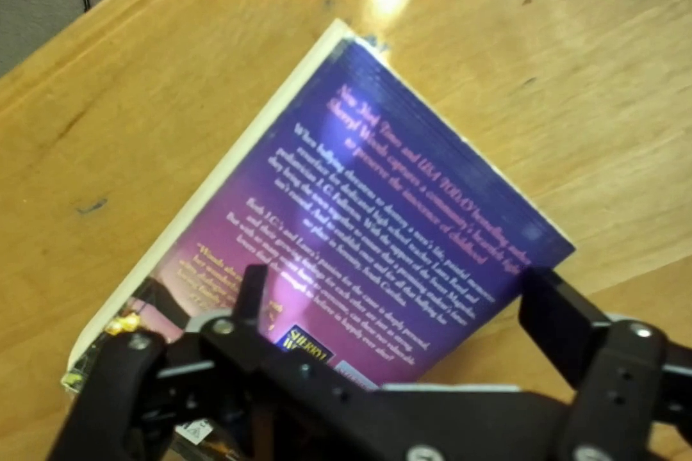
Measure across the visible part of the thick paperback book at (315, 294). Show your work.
True size ≈ 10.7 cm
Edge pixels: (192, 194), (417, 377)
Size in pixels = √((417 − 192)² + (377 − 194)²) = 290 px
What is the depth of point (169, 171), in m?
0.188
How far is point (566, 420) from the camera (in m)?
0.076
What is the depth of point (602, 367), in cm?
9.3
